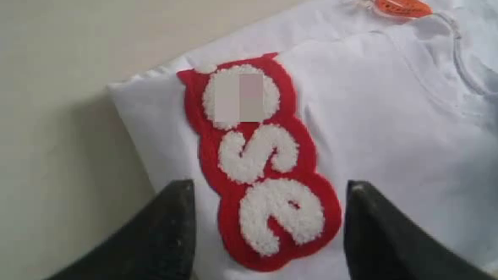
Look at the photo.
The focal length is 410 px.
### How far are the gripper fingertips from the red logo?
4.9 inches.

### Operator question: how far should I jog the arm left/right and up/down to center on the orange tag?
4.3 inches to the right; 0.9 inches up.

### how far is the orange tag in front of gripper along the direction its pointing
10.4 inches.

